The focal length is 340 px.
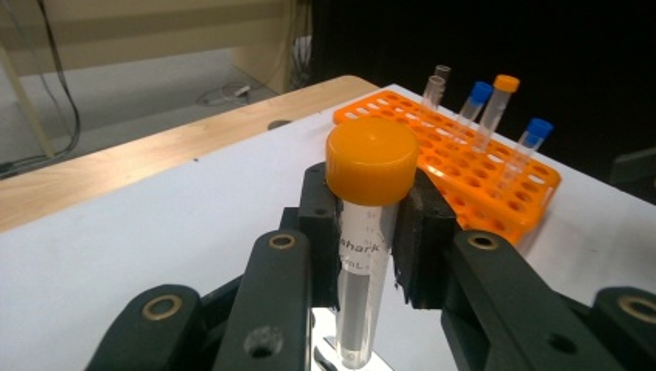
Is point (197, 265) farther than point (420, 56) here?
No

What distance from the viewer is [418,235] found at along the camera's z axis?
0.259ft

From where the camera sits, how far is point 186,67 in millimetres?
2070

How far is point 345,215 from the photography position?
0.090 metres

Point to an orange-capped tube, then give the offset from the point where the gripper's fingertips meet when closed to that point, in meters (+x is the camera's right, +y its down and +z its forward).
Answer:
[370, 232], offset (0.002, 0.011, -0.020)

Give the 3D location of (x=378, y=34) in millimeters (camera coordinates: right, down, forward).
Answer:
(196, -588, 1302)

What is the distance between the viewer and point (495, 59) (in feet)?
3.344

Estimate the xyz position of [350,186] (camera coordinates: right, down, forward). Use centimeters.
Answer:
(0.6, 0.0, 8.4)

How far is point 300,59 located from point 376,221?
1870 mm

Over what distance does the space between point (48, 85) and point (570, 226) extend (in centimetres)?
157.5

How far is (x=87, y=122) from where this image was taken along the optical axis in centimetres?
149.5

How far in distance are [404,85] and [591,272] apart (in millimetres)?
1079

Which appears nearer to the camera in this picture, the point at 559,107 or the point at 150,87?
the point at 559,107

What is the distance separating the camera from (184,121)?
1.613 metres

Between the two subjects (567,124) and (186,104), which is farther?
(186,104)

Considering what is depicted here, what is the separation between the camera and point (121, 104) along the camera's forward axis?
165.2cm

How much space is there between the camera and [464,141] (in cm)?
39.4

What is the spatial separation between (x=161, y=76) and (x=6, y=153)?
2.796ft
